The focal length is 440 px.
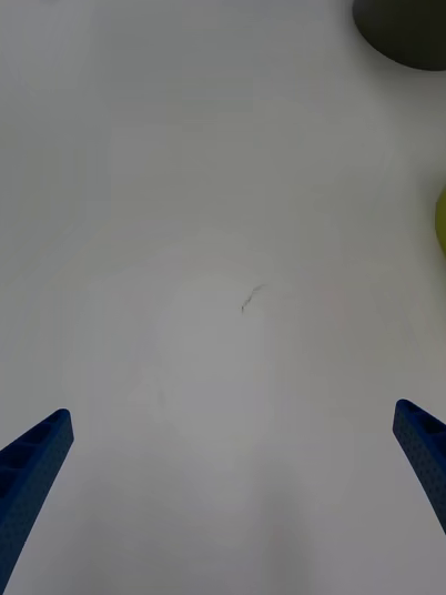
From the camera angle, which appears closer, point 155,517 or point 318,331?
point 155,517

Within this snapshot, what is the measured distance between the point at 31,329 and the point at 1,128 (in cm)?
19.9

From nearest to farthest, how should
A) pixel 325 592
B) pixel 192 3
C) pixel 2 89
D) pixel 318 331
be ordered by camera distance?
pixel 325 592
pixel 318 331
pixel 2 89
pixel 192 3

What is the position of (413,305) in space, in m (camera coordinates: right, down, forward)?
(0.166, 0.007, 0.376)

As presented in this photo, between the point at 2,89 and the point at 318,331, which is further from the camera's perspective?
the point at 2,89

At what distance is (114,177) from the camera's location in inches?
15.35

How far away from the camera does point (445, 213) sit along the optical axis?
39.0 centimetres

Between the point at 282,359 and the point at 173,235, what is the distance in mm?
138

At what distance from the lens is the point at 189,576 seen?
28.0 cm

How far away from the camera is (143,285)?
35.4cm

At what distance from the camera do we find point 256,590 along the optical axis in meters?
0.282

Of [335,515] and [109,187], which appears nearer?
[335,515]

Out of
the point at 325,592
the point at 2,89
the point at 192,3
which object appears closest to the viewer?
the point at 325,592

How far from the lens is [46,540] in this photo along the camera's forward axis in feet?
0.914

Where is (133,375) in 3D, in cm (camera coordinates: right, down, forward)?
(-6.6, 5.8, 32.5)

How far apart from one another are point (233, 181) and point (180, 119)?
0.284ft

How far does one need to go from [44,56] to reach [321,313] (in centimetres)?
37.3

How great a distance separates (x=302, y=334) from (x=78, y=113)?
29.2 cm

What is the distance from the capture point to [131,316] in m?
0.342

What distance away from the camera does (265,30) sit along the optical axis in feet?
1.588

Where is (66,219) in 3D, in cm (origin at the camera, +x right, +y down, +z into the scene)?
(-13.2, -6.6, 36.9)

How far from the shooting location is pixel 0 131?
395mm

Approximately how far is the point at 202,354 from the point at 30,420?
0.424 ft
